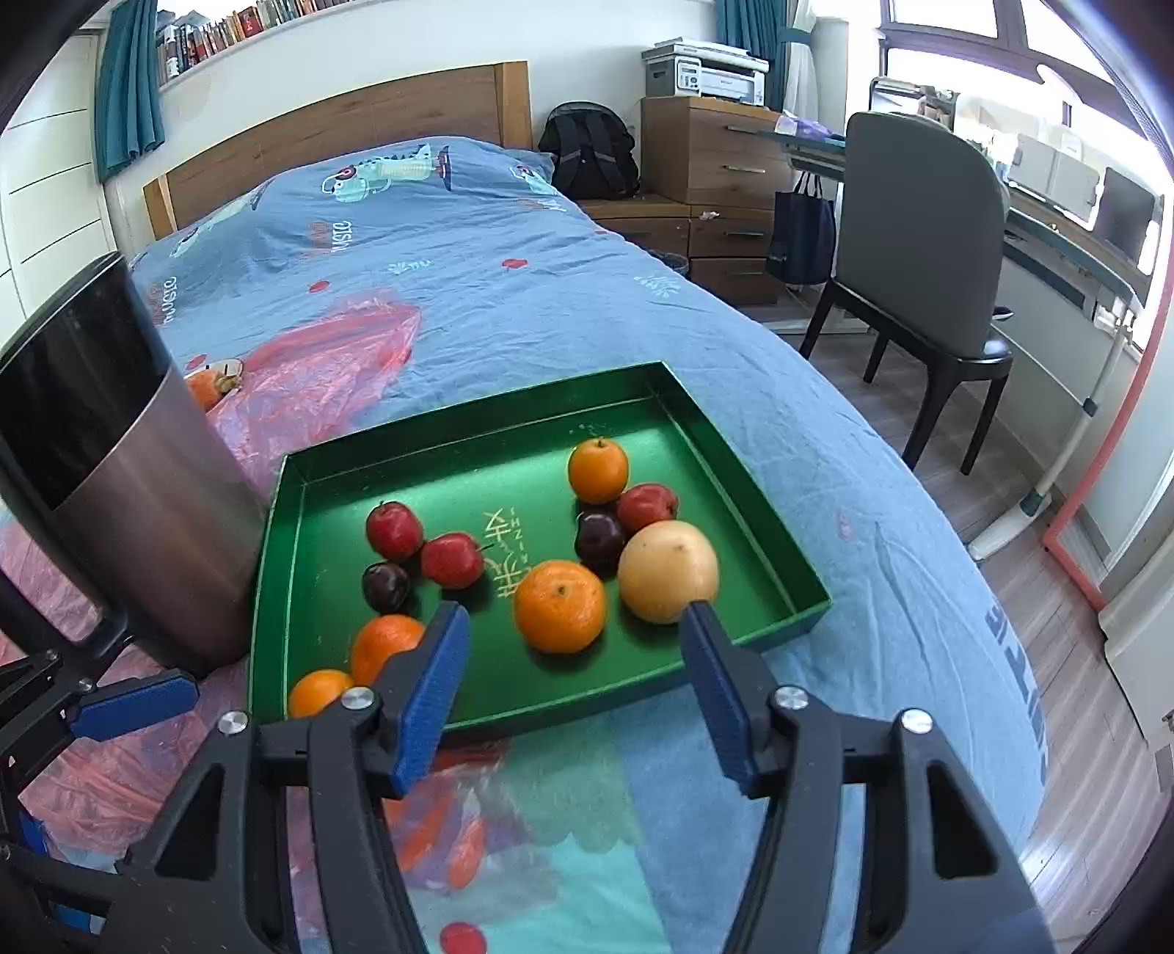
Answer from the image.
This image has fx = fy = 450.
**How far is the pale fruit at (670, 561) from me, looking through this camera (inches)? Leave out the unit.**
8.1

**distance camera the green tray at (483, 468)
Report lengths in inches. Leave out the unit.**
12.1

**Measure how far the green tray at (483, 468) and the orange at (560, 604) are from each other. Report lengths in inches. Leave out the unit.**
5.5

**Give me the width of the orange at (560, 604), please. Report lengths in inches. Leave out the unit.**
1.7

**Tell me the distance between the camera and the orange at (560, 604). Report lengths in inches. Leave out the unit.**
7.8

